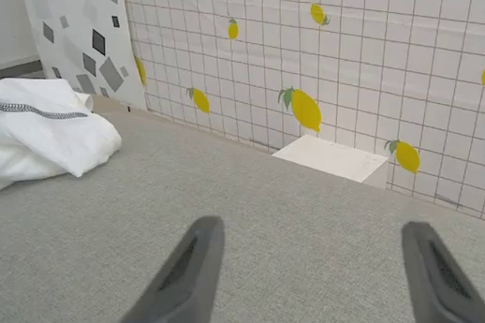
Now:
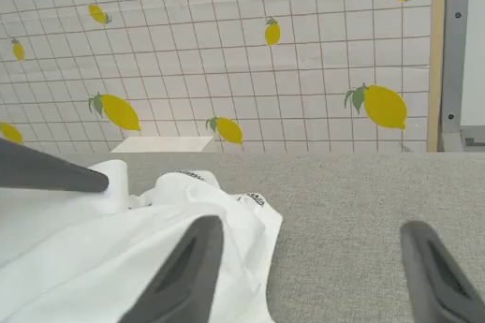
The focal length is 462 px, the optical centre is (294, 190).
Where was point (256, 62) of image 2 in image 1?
[462, 98]
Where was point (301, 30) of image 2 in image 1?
out of view
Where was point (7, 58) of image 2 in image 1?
[219, 33]
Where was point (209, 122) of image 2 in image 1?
[389, 143]
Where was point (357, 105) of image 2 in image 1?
out of view
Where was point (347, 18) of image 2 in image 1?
out of view
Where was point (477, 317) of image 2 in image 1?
on the gripper
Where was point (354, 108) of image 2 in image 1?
out of view
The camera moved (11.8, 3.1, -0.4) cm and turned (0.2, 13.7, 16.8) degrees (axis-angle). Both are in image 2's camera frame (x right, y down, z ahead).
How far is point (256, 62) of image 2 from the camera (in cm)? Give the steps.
Match in image 1: (462, 98)
Lens distortion: small
With the camera's turn undone = (462, 98) rotated by (-0.2, -13.7, -16.8) degrees = (315, 77)
Shift in x = 315 - 256 = 59 px
Pixels from centre = 315 - 294 = 21 px
Depth = (focal length · move right - pixels from centre · move ahead) / shift = (462 · 11.8 - 21 · (-0.4)) / 59 = (5451.6 - (-8.4)) / 59 = 5460 / 59 = 92.5 cm
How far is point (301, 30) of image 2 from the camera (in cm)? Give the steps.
Match in image 1: out of view, so can't triangulate
Depth by eye ≈ 86.0 cm
